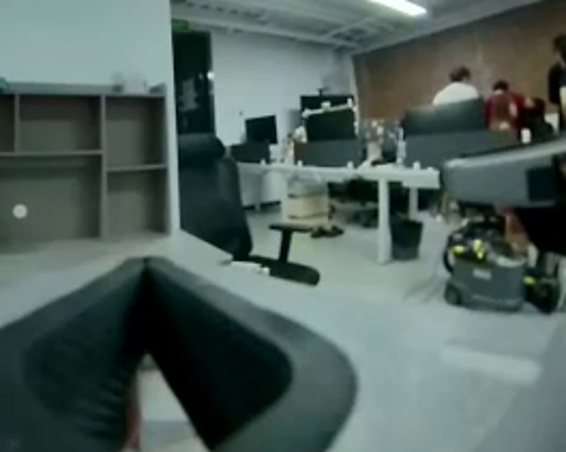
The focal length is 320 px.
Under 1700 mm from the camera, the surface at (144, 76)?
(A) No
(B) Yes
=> B
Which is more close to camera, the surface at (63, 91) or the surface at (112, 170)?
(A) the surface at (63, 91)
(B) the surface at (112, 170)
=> A
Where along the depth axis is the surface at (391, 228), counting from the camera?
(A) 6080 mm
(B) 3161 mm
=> B
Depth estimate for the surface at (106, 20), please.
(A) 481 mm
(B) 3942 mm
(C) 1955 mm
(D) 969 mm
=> D
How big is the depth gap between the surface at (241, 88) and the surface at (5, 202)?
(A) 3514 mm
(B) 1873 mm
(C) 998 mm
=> A
